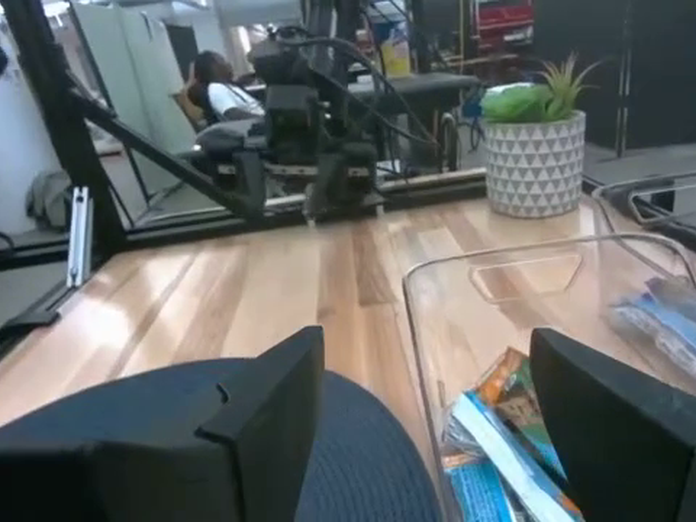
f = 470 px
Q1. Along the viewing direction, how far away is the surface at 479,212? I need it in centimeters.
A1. About 66.9 cm

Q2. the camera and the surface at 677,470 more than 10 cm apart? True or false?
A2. False

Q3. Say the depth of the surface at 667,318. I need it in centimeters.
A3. About 33.3 cm

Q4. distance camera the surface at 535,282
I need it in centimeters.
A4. About 46.4 cm

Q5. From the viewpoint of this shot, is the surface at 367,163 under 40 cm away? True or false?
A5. False

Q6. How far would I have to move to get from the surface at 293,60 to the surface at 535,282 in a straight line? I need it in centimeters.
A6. About 35.7 cm

